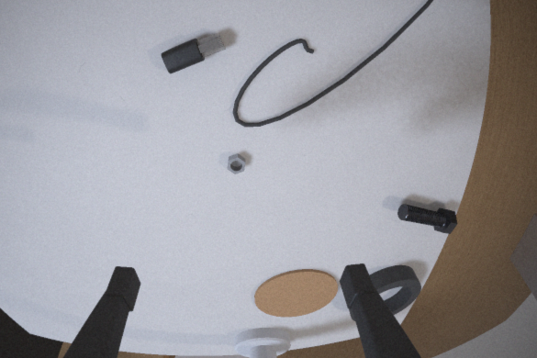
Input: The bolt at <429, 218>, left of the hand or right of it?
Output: The bolt at <429, 218> lies to the gripper's right.
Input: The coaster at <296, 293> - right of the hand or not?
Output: Yes.
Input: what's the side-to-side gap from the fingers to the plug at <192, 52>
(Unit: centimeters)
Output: The TCP must translate sideways to align with the plug at <192, 52>, by 2.8 cm left.
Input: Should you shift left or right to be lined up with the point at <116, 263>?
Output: The point at <116, 263> lies to the gripper's left.
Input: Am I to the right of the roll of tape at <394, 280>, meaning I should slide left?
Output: No.
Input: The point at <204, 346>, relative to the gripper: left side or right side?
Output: Measured against the claw, the point at <204, 346> lies left.
